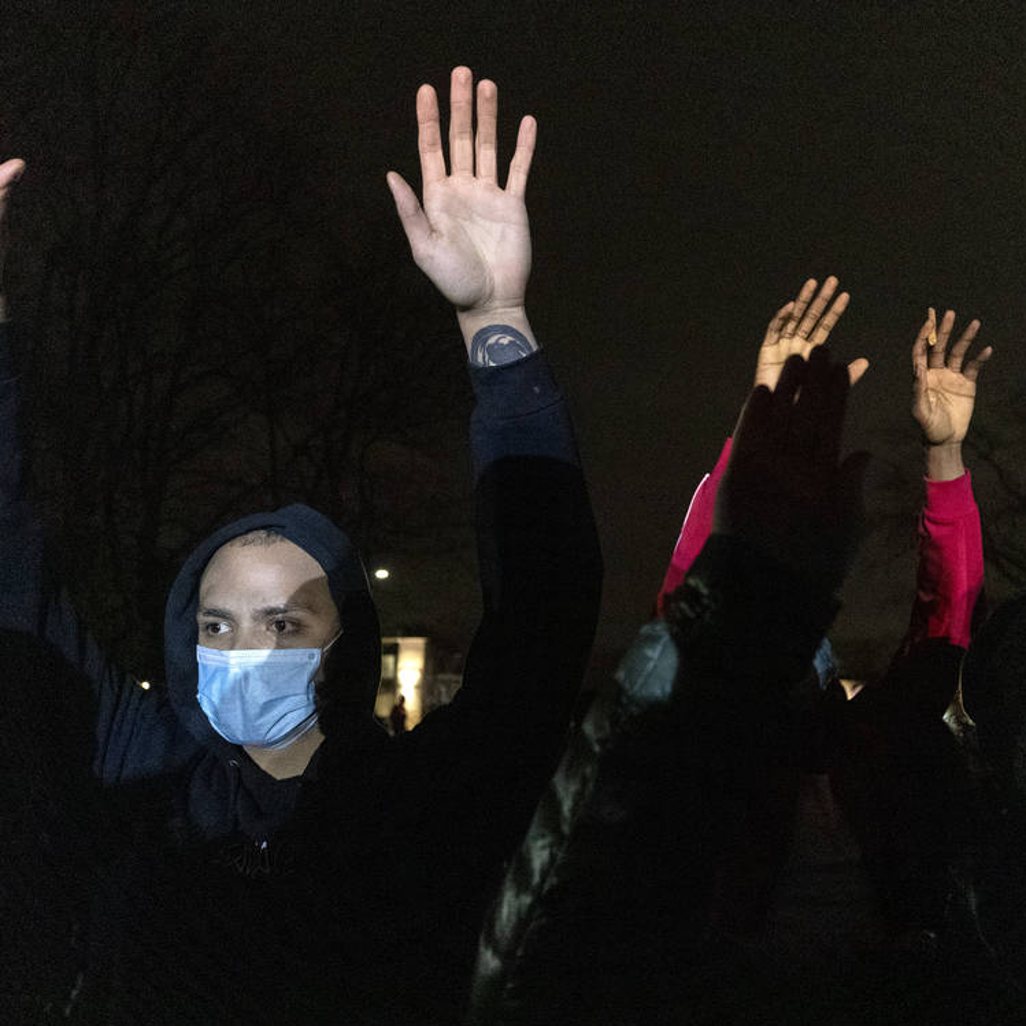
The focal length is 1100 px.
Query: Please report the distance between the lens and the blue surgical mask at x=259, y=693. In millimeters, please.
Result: Looks like 1067 millimetres.
